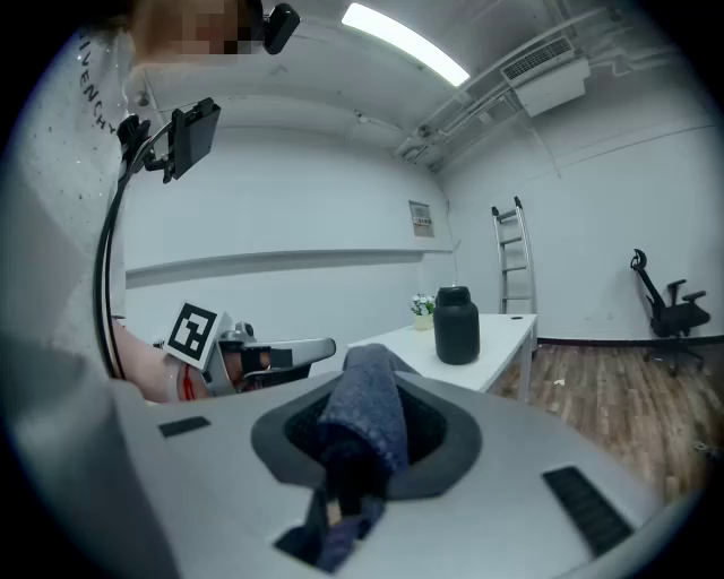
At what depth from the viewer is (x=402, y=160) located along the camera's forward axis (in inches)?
91.79

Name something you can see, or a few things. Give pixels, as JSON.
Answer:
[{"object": "dark blue cloth", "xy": [369, 418]}]

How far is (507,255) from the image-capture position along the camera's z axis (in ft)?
6.33

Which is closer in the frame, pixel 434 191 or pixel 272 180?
pixel 272 180

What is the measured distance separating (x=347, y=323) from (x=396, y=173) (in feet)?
7.34

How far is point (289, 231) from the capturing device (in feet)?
5.06

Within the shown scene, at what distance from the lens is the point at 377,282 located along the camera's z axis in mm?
2093

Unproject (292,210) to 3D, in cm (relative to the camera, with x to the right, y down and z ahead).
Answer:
(-75.3, -78.8, 156.6)

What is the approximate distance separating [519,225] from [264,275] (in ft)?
10.02

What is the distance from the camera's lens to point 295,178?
1589 mm

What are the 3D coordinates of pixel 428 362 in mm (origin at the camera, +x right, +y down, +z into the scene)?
(196, 236, 501)

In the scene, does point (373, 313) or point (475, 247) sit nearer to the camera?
point (373, 313)

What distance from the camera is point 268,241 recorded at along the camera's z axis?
4.767ft

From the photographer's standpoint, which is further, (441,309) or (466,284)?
(466,284)

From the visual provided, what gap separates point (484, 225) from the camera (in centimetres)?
216.2

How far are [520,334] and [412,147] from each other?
9.415 feet

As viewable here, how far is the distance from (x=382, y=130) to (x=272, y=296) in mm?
2533

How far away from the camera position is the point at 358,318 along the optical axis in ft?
6.40
